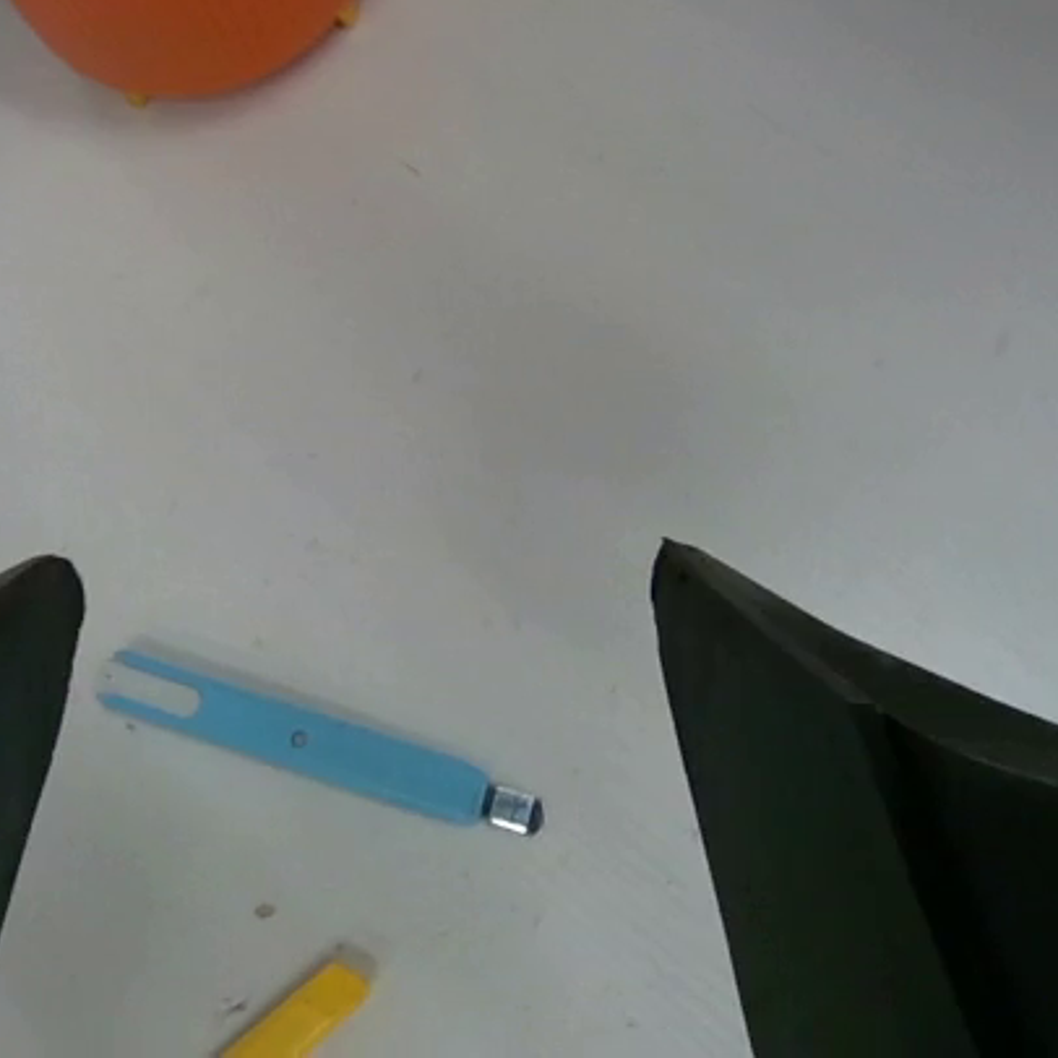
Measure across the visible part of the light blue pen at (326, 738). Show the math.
Actual size: about 1.9 cm
Endpoints: (314, 778), (334, 716)
Apparent size = sqrt((334 - 314)^2 + (778 - 716)^2) = 65 px
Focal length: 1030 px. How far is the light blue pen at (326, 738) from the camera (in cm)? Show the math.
Distance from the camera = focal length * actual size / apparent size = 1030 * 1.9 / 65 = 30.1 cm
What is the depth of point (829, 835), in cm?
9.0
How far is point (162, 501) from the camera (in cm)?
34.7
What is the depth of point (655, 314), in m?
0.34
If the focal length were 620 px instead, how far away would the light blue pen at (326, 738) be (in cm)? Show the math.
Distance from the camera = focal length * actual size / apparent size = 620 * 1.9 / 65 = 18.1 cm
